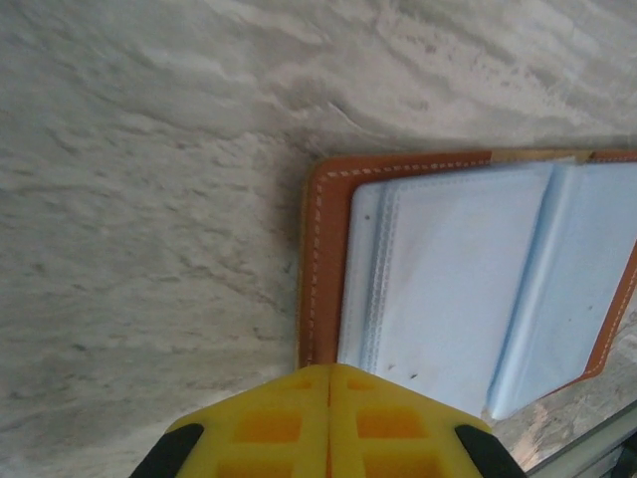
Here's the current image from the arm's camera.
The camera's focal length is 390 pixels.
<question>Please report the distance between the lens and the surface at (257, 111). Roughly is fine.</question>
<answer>0.08 metres</answer>
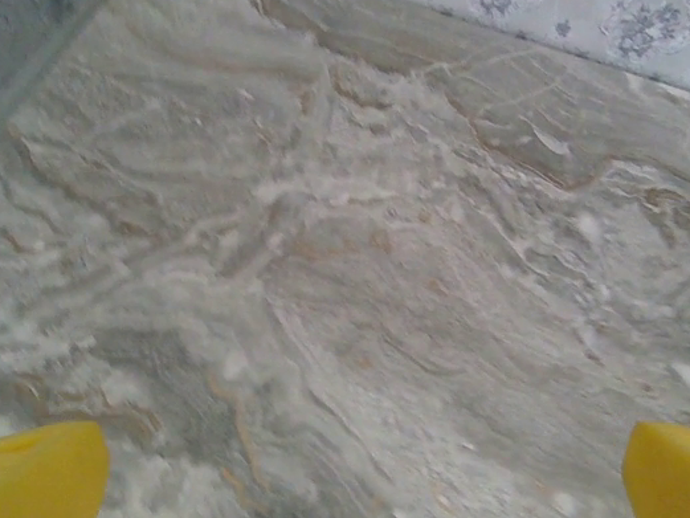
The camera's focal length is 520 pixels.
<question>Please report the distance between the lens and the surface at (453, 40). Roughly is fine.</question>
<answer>0.40 metres</answer>
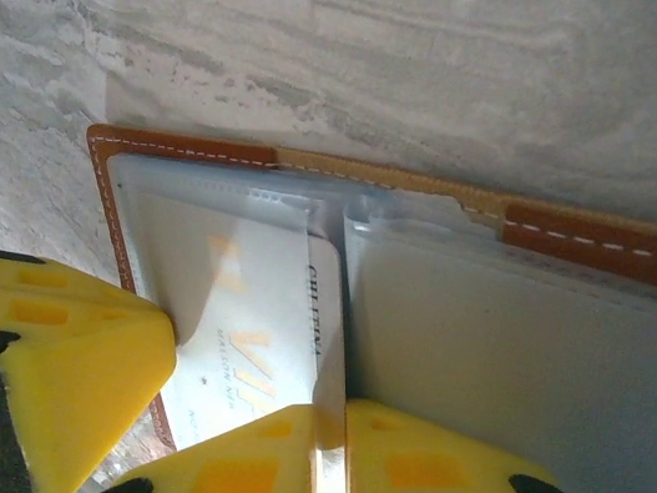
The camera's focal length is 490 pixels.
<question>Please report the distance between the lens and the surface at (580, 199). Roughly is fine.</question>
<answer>0.06 metres</answer>
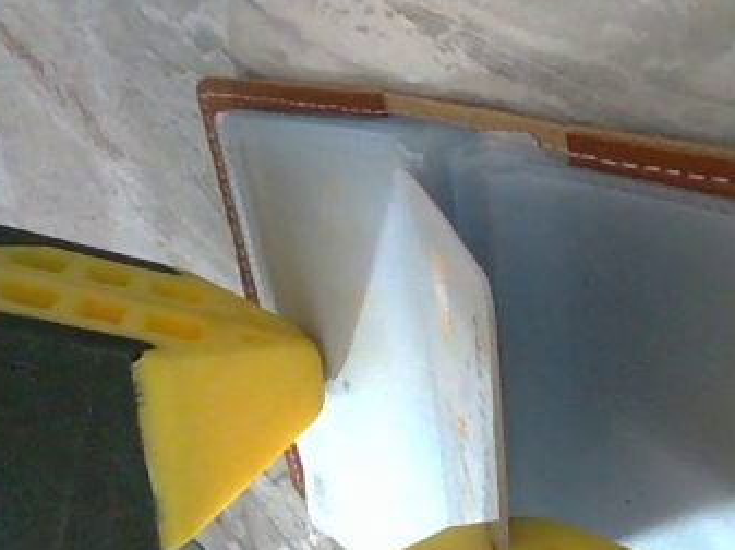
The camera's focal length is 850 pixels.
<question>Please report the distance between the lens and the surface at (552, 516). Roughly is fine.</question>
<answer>0.13 metres</answer>
